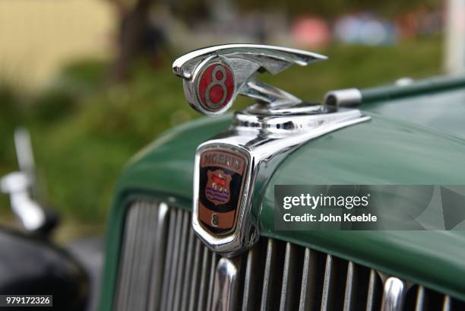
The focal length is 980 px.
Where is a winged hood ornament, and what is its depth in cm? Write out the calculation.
Pixel: (247, 135)
Edge pixels: (221, 252), (265, 46)
Size in the image = √((265 - 221)² + (252 - 46)²) = 211 px
Physical size ≈ 19.2 cm
Depth = focal length · physical size / size in the image = 980 · 19.2 / 211 = 89.2 cm
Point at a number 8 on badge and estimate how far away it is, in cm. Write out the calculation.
Pixel: (215, 86)
Edge pixels: (210, 111), (219, 62)
Size in the image = √((219 - 210)² + (111 - 62)²) = 50 px
Physical size ≈ 4.4 cm
Depth = focal length · physical size / size in the image = 980 · 4.4 / 50 = 86.2 cm
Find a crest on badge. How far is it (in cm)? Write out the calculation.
Pixel: (218, 187)
Edge pixels: (216, 169), (218, 204)
Size in the image = √((218 - 216)² + (204 - 169)²) = 35 px
Physical size ≈ 3.2 cm
Depth = focal length · physical size / size in the image = 980 · 3.2 / 35 = 89.6 cm
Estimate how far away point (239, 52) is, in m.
0.885
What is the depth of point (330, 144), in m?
0.908
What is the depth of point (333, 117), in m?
0.945
